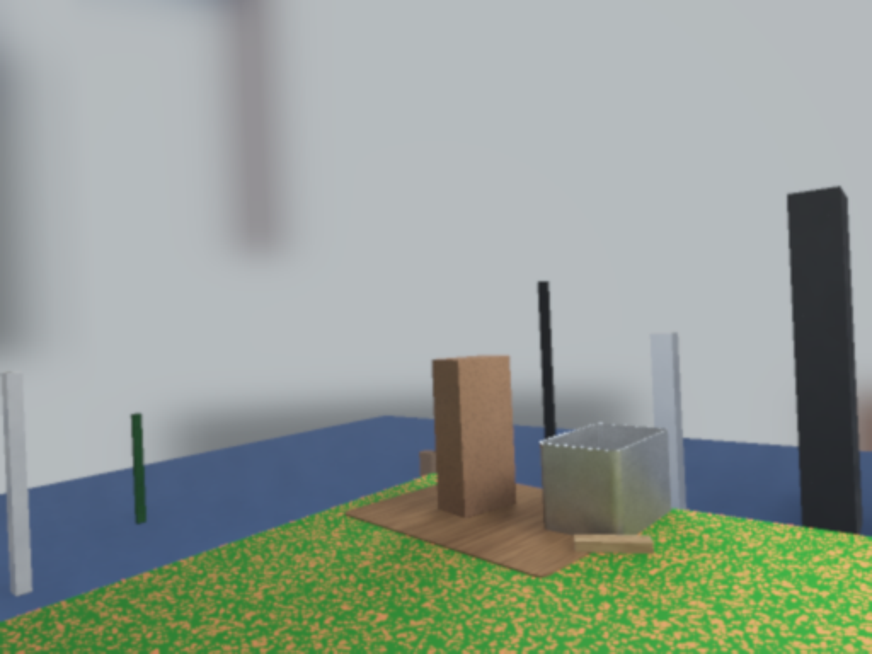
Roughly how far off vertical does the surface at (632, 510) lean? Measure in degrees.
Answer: 0°
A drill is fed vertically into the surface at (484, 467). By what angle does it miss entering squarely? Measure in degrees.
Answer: 90°
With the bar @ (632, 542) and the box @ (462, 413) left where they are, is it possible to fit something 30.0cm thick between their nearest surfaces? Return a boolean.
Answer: false
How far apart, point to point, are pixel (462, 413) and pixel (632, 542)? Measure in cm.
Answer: 29.8cm
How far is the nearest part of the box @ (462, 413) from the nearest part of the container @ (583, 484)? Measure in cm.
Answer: 9.5cm
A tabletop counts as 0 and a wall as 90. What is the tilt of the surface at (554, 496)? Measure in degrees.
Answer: 90°
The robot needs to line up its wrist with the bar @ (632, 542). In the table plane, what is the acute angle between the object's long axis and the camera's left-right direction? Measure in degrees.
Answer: 10°
